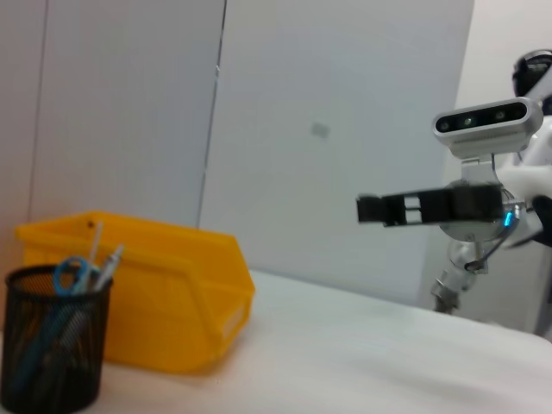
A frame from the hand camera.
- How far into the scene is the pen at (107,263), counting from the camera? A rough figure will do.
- 45 centimeters.
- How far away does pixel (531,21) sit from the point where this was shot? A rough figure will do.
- 217 centimeters.
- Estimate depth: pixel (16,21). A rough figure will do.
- 51 centimeters.
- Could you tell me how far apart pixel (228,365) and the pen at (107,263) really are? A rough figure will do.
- 18 centimeters.
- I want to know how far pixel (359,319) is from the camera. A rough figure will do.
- 76 centimeters.
